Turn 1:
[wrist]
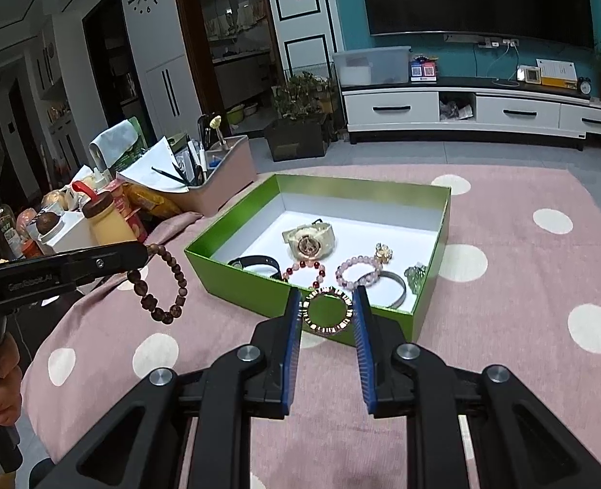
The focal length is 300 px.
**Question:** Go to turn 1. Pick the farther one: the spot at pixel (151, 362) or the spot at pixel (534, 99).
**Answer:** I think the spot at pixel (534, 99).

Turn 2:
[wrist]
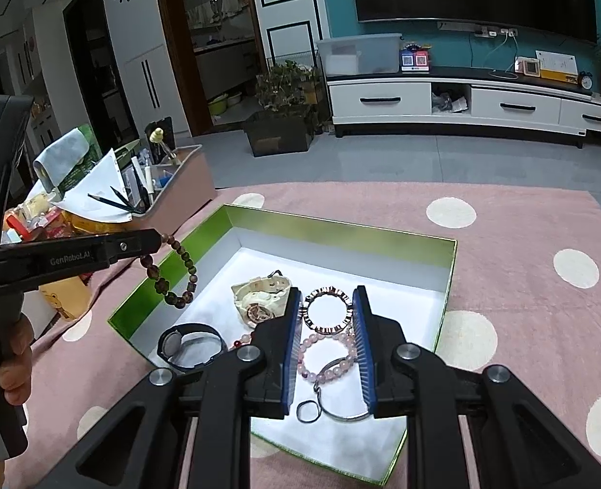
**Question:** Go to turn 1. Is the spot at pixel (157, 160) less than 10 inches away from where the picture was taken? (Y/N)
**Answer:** N

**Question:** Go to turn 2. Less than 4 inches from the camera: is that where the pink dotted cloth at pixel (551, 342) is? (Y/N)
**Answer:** N

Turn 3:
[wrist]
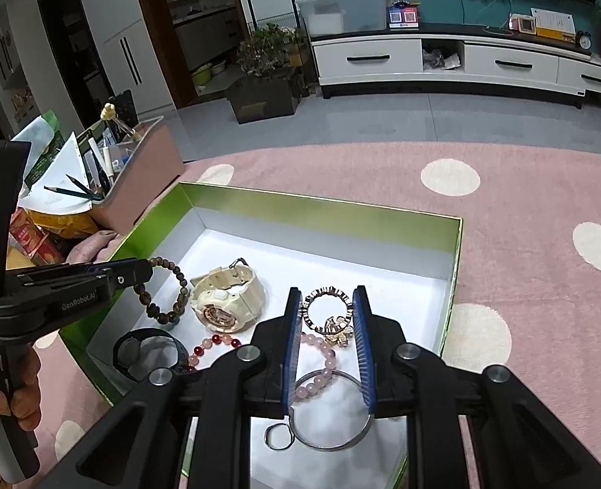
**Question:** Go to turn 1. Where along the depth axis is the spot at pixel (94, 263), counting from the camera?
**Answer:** That's 5.9 inches.

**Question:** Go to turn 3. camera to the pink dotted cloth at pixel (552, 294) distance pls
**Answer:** Somewhere near 7.2 inches.

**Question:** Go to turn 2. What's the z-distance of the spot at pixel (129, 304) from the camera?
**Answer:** Depth: 10.5 inches.

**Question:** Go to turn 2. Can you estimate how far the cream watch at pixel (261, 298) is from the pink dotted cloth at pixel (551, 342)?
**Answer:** Somewhere around 11.3 inches.

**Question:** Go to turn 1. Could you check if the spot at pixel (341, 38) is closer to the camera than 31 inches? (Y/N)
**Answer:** N

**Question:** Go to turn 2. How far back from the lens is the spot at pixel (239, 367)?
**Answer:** Depth: 3.0 inches.

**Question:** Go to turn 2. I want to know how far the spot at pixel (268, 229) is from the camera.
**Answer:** Estimated at 13.8 inches.

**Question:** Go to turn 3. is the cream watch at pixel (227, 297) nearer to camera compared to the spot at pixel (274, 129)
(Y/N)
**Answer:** Y

